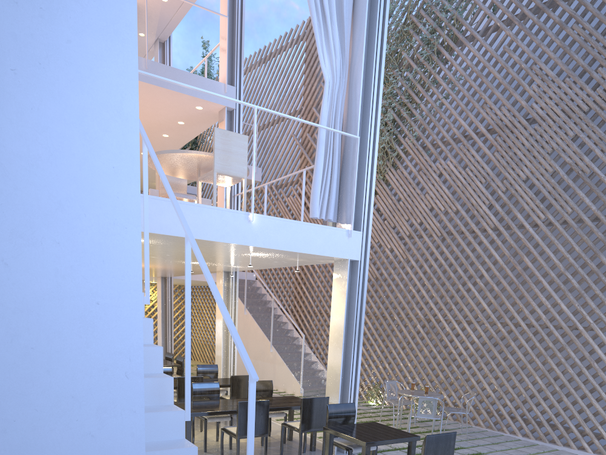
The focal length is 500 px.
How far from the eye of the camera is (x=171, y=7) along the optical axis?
6.07 m

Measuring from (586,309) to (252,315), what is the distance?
3.63 metres

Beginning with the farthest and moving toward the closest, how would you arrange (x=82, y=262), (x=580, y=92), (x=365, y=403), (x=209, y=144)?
(x=209, y=144) → (x=365, y=403) → (x=580, y=92) → (x=82, y=262)

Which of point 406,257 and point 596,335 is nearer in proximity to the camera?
point 596,335

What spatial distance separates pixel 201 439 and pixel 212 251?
125 cm

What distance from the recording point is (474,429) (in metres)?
3.96

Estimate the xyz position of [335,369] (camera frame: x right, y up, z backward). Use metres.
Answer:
(0.21, -0.85, -3.10)

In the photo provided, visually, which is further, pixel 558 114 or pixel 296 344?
pixel 296 344

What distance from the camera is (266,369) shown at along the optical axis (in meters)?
5.77

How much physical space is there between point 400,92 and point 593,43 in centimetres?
176

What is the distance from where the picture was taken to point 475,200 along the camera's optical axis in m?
4.66

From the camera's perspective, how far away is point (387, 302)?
520 cm

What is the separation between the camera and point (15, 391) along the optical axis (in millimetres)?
526

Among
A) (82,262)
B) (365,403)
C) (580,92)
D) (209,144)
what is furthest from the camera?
(209,144)

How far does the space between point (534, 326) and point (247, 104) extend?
9.20 ft

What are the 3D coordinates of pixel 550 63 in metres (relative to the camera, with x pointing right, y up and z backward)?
(2.42, 1.47, -5.84)

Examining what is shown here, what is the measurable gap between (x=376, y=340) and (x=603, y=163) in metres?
2.45

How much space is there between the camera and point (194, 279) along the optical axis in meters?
6.67

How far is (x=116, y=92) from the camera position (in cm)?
64

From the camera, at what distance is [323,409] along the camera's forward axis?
282cm

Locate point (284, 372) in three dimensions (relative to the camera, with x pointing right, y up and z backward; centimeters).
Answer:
(-21, -154, -549)

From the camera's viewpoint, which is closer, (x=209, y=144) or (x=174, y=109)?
(x=174, y=109)

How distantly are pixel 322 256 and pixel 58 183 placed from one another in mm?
2558
